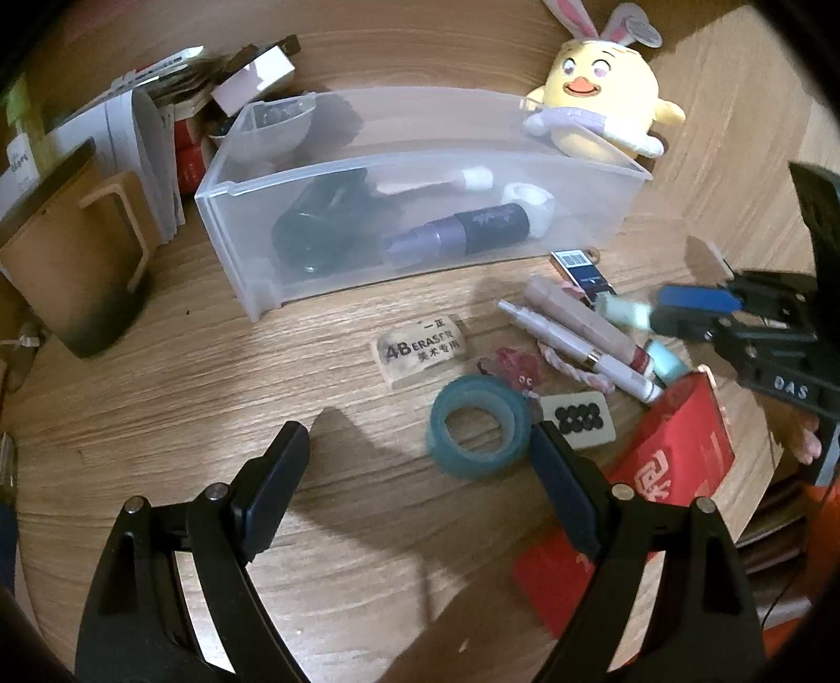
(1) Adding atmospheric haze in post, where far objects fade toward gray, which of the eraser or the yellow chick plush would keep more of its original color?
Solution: the eraser
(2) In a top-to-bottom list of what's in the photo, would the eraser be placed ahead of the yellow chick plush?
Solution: no
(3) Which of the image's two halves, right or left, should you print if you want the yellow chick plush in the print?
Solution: right
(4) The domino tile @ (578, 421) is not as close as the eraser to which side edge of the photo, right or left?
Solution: left
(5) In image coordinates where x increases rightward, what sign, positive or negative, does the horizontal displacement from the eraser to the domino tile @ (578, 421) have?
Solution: positive
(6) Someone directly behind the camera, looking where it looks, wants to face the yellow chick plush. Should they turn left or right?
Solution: right
